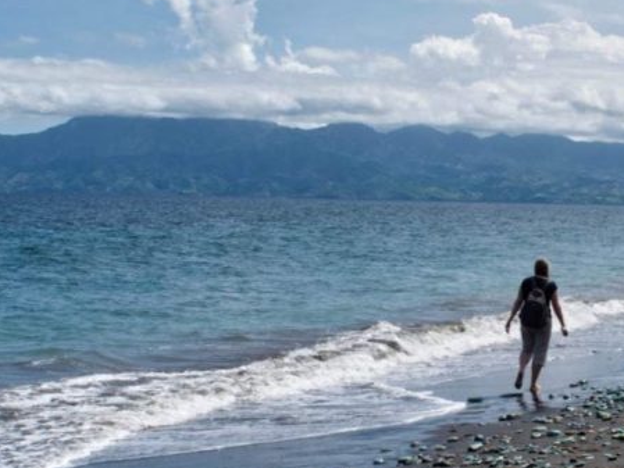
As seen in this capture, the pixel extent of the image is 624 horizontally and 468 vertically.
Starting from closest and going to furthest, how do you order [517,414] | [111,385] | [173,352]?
[517,414] → [111,385] → [173,352]

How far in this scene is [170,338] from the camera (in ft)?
93.3

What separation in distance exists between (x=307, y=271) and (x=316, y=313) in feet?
53.4

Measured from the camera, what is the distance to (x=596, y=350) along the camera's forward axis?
25.7 metres

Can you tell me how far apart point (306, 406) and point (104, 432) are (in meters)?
3.78

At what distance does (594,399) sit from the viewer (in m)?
18.0

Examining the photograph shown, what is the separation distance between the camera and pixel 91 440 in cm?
1662

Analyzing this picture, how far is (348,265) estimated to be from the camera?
54.5 meters

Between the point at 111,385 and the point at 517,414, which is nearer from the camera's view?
the point at 517,414

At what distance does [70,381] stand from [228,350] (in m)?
5.28

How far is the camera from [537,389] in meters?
19.2

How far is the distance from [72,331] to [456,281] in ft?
68.4

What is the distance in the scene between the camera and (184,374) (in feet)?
73.5

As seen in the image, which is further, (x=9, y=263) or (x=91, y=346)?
(x=9, y=263)

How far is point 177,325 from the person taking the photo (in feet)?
101

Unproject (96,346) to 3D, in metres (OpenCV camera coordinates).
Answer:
(-4.86, 2.61, 26.80)

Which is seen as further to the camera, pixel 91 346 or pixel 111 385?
pixel 91 346

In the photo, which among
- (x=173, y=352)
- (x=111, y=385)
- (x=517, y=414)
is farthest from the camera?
(x=173, y=352)

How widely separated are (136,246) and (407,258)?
17.1m

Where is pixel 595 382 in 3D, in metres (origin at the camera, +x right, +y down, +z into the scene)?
(5.30, 2.80, 20.40)

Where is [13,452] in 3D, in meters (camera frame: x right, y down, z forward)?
(-4.01, 3.00, 16.07)

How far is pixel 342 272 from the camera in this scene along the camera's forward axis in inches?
1971

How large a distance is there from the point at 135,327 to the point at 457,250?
41.8 metres
